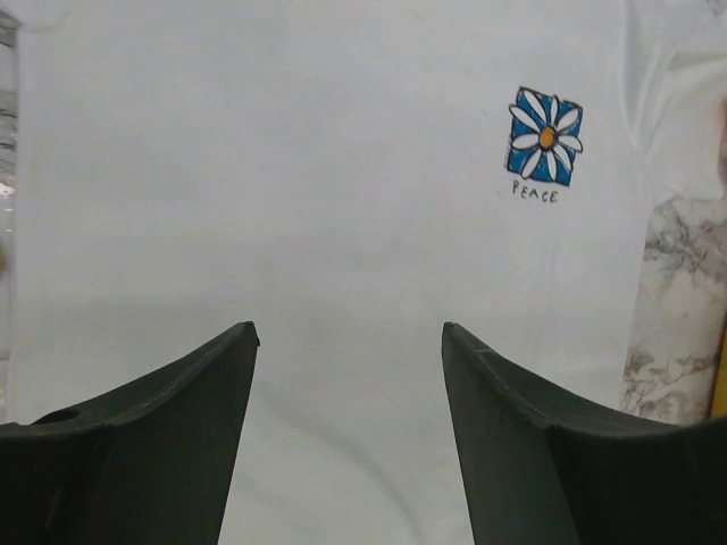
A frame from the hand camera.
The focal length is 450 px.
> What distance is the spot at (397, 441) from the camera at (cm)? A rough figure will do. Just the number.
33
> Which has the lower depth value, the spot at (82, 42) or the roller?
can't see any roller
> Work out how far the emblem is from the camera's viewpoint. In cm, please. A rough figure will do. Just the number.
37
